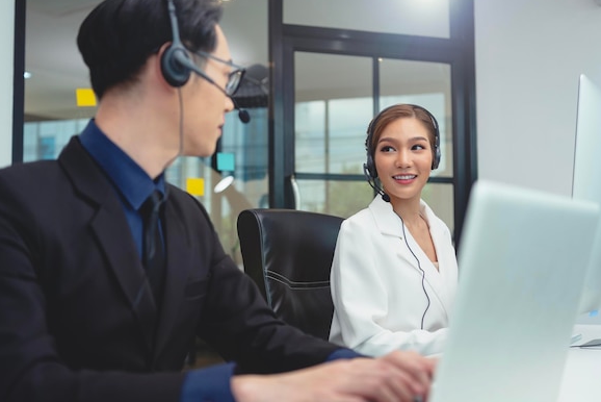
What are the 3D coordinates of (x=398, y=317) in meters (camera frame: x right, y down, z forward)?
(0.24, 0.28, 1.61)

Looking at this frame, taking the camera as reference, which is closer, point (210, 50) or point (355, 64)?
point (210, 50)

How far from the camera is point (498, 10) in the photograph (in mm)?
3786

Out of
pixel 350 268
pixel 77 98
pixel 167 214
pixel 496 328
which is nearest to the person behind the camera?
pixel 496 328

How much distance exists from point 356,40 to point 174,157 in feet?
8.90

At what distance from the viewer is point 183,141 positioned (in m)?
1.09

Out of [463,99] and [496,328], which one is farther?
[463,99]

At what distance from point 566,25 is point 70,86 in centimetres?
262

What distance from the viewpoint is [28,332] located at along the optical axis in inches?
30.3

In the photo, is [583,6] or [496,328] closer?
[496,328]

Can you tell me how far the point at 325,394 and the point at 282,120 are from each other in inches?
112

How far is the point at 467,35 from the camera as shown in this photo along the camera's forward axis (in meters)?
3.84

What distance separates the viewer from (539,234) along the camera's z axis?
69cm

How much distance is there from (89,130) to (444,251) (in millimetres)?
1102

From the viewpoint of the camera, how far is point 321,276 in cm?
175

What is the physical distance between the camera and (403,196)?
1.81m

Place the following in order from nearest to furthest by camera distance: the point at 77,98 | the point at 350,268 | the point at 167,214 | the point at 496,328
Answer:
the point at 496,328, the point at 167,214, the point at 350,268, the point at 77,98

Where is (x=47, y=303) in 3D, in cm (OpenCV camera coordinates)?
(-34, 14, 88)

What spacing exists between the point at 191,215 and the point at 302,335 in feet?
0.95

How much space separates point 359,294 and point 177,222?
1.94 feet

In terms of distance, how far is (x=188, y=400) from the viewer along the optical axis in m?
0.72

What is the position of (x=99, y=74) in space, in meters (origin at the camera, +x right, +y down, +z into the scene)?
(-0.32, -0.20, 1.05)

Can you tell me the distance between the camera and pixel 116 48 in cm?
102
